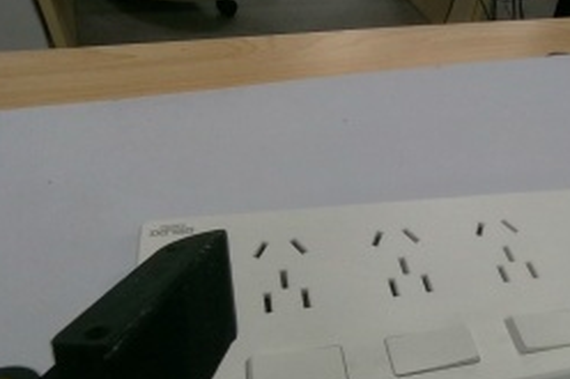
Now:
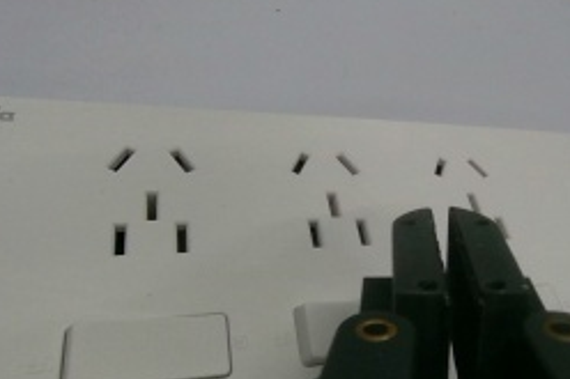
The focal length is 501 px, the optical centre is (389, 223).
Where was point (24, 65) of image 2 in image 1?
[180, 190]
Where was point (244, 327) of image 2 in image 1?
[353, 353]
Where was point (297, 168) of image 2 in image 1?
[375, 242]
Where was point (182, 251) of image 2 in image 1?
[307, 307]
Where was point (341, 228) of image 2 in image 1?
[411, 282]
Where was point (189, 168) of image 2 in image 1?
[304, 251]
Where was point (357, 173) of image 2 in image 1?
[418, 241]
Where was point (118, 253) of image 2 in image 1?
[268, 311]
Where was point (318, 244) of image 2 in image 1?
[396, 294]
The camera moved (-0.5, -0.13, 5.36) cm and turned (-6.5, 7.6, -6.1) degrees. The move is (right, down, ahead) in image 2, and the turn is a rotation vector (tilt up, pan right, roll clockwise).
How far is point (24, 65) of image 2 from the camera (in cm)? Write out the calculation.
Match in image 1: (180, 190)
Lens distortion: small
Without the rotation = (180, 190) rotated by (6.5, -7.6, 6.1) degrees = (101, 100)
Shift in x = 101 - 24 = 77 px
Pixels from centre = 101 - 389 = -288 px
Depth = (focal length · move right - pixels from centre · move ahead) / shift = (501 · (-0.5) - (-288) · 5.36) / 77 = (-250.5 - (-1543.68)) / 77 = 1293.18 / 77 = 16.8 cm
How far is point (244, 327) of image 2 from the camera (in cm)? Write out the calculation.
Match in image 1: (353, 353)
Lens distortion: small
Without the rotation = (353, 353) rotated by (6.5, -7.6, 6.1) degrees = (276, 288)
Shift in y = 288 - 327 = -39 px
Pixels from centre = 288 - 223 = 65 px
Depth = (focal length · move down - pixels from centre · move ahead) / shift = (501 · (-0.13) - 65 · 5.36) / (-39) = (-65.13 - 348.4) / (-39) = -413.53 / (-39) = 10.6 cm
